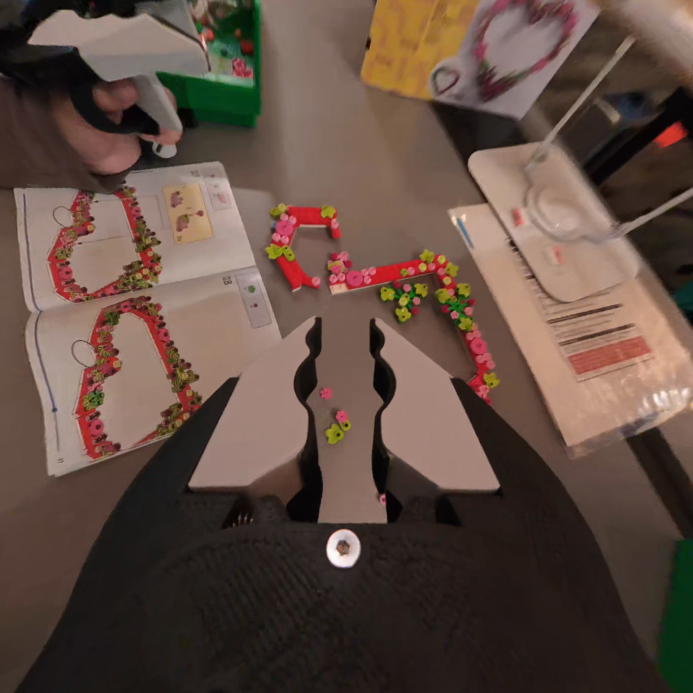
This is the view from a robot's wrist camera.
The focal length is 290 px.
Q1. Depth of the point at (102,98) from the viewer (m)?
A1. 0.180 m

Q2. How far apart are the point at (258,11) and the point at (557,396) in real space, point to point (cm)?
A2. 43.0 cm

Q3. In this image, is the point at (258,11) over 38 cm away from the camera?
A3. no

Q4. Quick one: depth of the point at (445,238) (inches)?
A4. 13.0 in

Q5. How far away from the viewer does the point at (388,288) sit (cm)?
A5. 29.2 cm

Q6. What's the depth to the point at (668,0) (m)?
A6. 0.213 m

